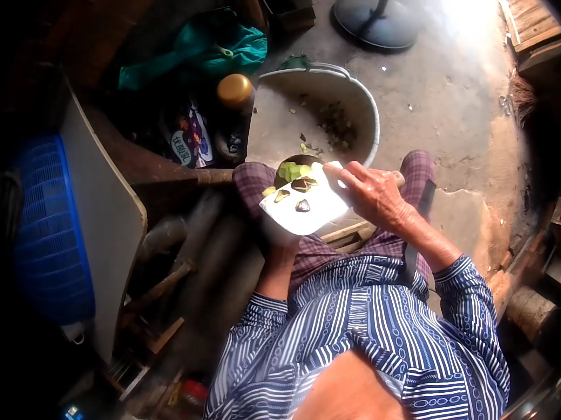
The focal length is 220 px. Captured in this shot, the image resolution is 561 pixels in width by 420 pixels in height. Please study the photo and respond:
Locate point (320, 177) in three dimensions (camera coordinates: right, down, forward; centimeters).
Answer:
(5.9, -4.8, 31.5)

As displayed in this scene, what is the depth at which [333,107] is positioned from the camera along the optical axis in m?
0.759

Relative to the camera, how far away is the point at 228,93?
26.06 inches

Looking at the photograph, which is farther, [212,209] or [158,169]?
[212,209]

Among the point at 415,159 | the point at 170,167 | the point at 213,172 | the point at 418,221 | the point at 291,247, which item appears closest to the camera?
the point at 418,221

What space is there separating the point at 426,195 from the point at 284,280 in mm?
386

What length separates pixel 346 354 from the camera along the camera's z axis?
18.7cm

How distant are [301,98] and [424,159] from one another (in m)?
0.494

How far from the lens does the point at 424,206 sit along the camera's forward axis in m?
0.435

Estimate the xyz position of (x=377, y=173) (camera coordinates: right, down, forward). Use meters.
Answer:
(0.136, -0.053, 0.279)

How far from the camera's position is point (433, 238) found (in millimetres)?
268

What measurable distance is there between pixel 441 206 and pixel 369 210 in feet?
2.525

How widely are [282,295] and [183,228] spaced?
782 millimetres

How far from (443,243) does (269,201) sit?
0.279m

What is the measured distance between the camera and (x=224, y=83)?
64.6 cm

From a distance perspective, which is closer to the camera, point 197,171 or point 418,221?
point 418,221

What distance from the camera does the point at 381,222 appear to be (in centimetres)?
28.6

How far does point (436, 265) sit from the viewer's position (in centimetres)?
27.2

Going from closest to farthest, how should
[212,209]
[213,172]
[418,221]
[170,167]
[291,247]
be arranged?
1. [418,221]
2. [291,247]
3. [170,167]
4. [213,172]
5. [212,209]

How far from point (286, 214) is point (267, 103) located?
57.1cm

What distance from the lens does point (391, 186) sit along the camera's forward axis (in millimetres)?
280

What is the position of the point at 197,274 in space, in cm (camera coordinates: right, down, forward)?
(-41.8, 31.9, 98.2)

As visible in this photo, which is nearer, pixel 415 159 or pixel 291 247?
pixel 291 247
